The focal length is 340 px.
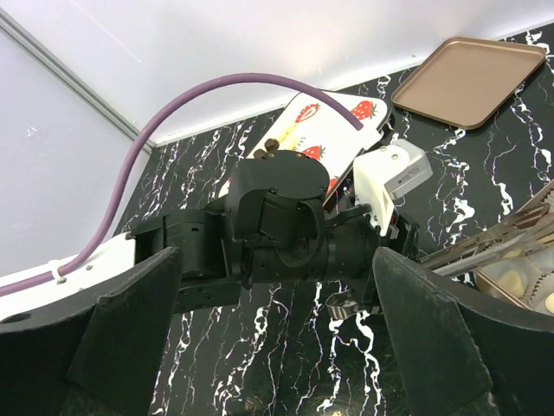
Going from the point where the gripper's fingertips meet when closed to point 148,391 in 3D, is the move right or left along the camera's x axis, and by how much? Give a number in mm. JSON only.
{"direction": "left", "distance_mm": 42}

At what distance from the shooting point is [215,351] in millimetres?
558

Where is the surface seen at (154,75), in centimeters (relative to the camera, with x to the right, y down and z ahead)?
(-32.3, -34.8, 86.4)

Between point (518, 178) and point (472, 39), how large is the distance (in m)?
0.329

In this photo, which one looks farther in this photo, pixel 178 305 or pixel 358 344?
pixel 358 344

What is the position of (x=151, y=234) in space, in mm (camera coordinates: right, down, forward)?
(-107, 19, 279)

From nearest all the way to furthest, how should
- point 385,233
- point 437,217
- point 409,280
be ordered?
point 409,280, point 385,233, point 437,217

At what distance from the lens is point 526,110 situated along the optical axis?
51.1 centimetres

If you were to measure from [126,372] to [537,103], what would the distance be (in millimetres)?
635

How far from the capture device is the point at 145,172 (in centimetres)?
101.7

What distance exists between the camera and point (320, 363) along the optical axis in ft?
1.523

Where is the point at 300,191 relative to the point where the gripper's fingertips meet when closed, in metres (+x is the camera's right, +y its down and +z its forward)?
(0.016, -0.034, 0.084)

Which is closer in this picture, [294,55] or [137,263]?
[137,263]

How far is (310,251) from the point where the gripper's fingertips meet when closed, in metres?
0.130

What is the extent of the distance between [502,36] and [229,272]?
0.680 meters

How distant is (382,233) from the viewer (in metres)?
0.283

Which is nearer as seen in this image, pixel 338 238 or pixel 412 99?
pixel 338 238

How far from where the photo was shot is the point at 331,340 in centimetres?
47.3

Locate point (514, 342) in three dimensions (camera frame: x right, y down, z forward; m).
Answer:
(0.042, 0.024, 0.061)

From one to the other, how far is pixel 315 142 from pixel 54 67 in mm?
718

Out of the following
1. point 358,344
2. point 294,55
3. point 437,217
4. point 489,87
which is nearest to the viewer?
point 358,344

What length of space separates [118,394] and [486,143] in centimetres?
57.9

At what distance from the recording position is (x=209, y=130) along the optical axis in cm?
96.0

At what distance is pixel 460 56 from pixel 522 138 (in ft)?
0.766

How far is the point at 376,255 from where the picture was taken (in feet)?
0.487

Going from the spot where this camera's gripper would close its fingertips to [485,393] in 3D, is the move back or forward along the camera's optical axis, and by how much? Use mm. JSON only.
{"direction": "back", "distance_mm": 79}

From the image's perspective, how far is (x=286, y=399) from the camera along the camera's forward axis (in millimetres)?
460
